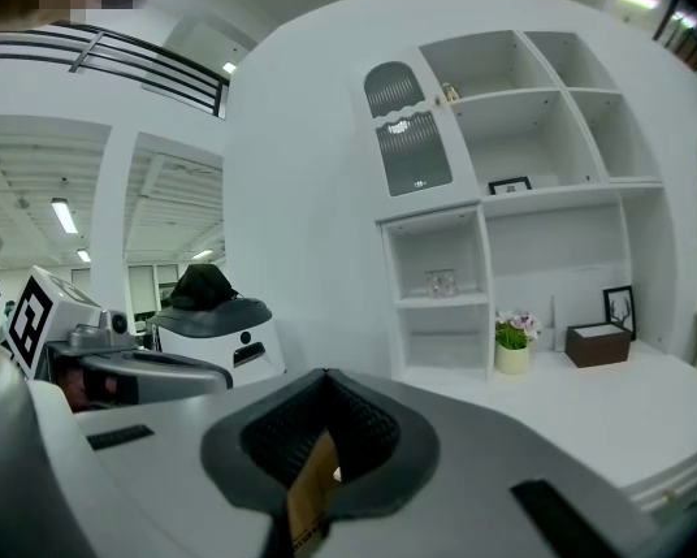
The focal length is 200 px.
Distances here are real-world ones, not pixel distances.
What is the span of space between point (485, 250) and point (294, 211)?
0.94 m

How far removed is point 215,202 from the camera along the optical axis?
251.6cm

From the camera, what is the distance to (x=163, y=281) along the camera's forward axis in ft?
14.38

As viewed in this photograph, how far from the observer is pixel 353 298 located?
915 millimetres

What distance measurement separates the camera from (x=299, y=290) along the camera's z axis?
1066mm

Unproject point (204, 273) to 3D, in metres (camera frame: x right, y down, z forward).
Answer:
(-0.551, -0.019, 0.643)

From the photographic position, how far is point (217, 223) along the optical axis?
3.29 metres

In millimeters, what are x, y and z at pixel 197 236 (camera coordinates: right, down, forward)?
(-3400, -976, 3639)

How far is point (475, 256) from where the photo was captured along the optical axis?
61.1 cm

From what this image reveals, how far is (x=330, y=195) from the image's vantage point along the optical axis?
93.3cm

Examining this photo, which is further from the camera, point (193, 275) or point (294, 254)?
point (294, 254)

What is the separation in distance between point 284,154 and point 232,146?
2.551 ft

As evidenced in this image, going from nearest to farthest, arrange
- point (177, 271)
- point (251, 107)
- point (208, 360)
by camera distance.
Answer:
point (208, 360), point (251, 107), point (177, 271)

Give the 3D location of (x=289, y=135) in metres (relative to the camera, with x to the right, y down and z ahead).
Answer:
(-0.359, -0.908, 1.040)

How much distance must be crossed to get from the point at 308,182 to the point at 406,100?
64.8 centimetres

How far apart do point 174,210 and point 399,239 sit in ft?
11.34

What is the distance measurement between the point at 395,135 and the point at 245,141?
1.40 m

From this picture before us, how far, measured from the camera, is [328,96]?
2.925 feet

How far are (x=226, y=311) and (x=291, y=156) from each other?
95.1 centimetres

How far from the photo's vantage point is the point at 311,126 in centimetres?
95.7

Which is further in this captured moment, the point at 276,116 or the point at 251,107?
the point at 251,107

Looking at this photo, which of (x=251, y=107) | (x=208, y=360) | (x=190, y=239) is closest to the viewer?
(x=208, y=360)

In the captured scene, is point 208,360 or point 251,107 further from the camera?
point 251,107
